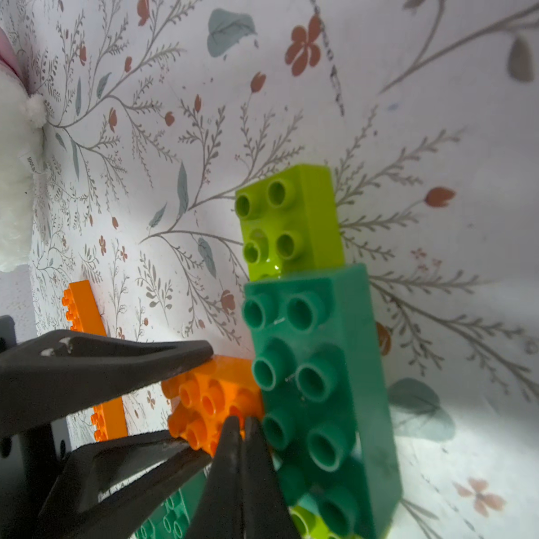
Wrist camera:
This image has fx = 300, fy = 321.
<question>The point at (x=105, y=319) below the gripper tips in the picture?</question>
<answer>No.</answer>
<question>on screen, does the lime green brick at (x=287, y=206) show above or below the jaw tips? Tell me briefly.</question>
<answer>The lime green brick at (x=287, y=206) appears above the jaw tips in the shot.</answer>
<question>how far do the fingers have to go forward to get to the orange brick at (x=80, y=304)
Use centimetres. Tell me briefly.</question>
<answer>19.6 centimetres more.</answer>
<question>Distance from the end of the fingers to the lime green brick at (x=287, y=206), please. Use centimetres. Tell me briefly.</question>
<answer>6.8 centimetres, roughly.</answer>
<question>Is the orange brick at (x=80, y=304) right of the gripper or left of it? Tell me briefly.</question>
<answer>Hmm, left.</answer>
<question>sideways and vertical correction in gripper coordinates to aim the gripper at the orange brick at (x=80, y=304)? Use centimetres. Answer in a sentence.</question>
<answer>Go 16.9 centimetres left and 8.5 centimetres down.</answer>
